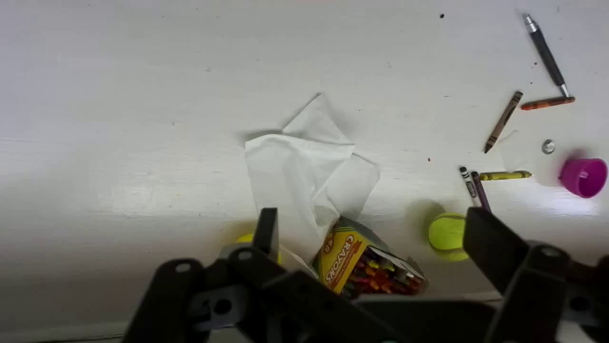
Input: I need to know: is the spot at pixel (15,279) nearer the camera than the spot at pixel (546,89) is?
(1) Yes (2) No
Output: 1
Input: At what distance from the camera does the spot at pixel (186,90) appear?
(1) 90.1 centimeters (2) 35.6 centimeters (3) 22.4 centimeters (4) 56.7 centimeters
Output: 2
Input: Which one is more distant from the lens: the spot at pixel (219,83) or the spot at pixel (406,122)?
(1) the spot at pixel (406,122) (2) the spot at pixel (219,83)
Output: 1
